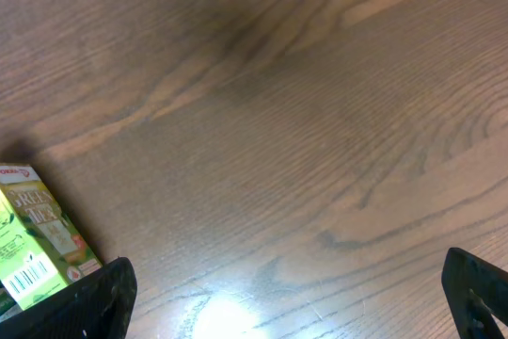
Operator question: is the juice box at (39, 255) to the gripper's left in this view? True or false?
True.

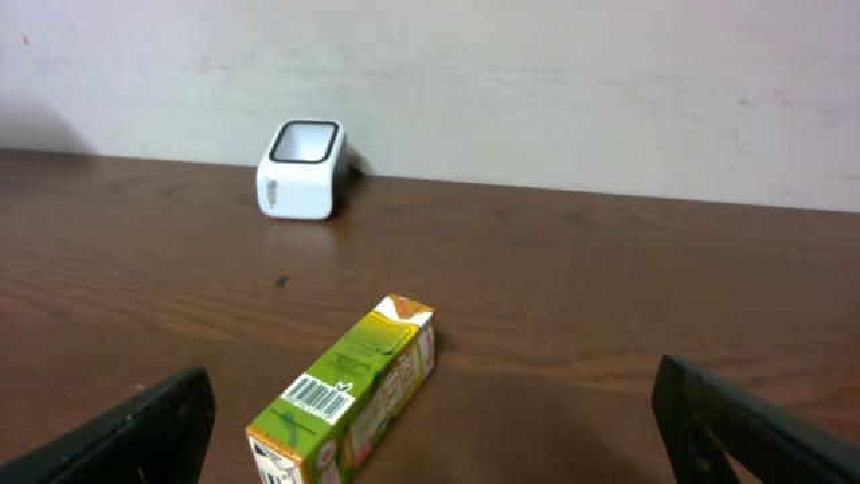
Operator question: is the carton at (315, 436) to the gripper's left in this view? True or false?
True.

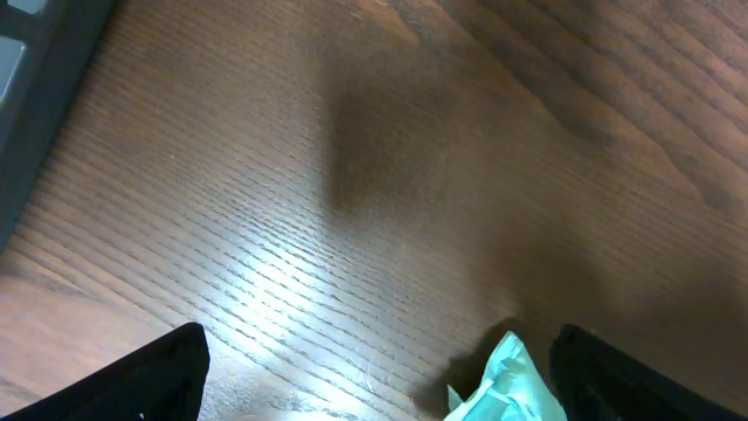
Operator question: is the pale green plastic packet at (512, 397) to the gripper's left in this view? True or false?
False.

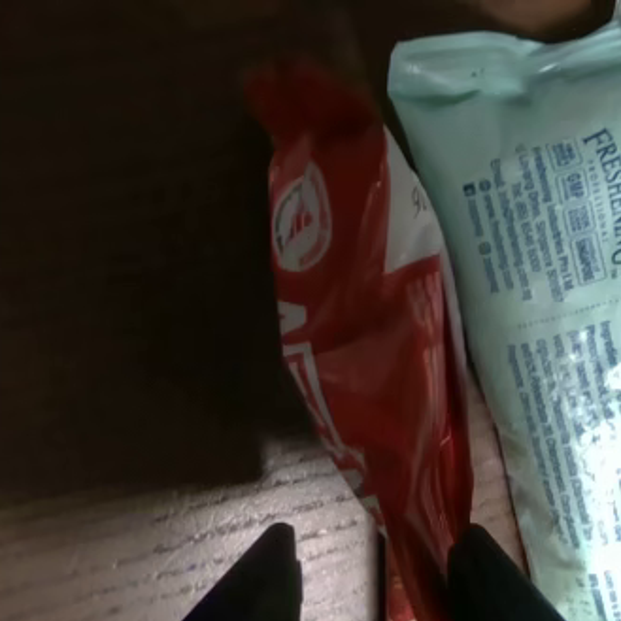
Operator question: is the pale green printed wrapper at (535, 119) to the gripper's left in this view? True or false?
False.

